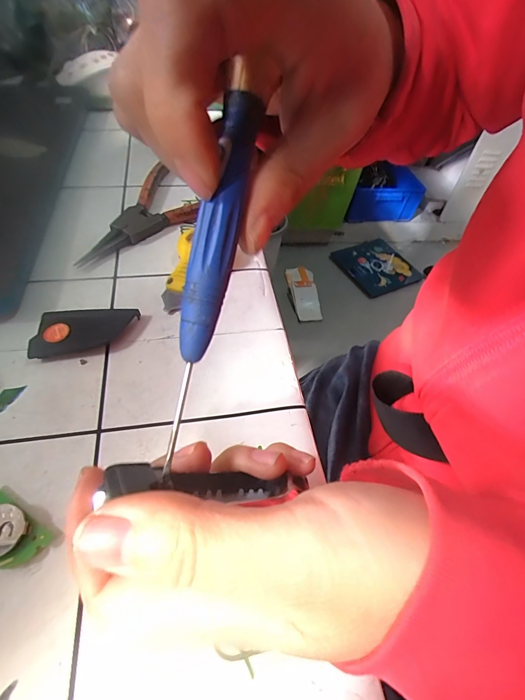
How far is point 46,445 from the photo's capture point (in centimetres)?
16.9

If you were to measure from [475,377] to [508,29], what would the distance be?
0.645ft

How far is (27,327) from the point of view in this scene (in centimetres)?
20.9

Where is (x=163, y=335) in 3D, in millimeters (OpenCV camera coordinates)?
(-58, -8, 215)

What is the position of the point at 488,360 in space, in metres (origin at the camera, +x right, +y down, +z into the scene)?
(0.099, 0.005, 0.159)

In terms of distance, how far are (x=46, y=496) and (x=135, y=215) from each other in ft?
0.650

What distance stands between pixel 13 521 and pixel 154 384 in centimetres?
8.1

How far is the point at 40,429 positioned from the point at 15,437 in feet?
0.035

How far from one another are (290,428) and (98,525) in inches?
4.46

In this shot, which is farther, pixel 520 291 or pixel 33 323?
pixel 33 323

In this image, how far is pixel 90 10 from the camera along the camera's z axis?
435 millimetres

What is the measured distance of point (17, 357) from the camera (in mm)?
196

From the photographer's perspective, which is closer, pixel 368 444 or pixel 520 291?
pixel 520 291

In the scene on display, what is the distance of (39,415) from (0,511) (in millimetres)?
48

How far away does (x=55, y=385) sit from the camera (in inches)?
7.45

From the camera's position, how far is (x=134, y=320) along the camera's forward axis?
0.217m

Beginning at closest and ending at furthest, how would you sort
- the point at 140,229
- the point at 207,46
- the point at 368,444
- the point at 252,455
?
1. the point at 207,46
2. the point at 252,455
3. the point at 140,229
4. the point at 368,444

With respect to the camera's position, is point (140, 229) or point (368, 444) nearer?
point (140, 229)

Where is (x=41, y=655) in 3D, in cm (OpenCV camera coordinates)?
(-7.6, 10.5, 12.5)

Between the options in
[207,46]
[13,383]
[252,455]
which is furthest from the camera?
[13,383]

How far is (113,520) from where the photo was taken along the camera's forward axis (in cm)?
8.4

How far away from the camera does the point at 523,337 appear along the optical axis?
0.483 feet

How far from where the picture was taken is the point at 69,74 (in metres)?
0.386
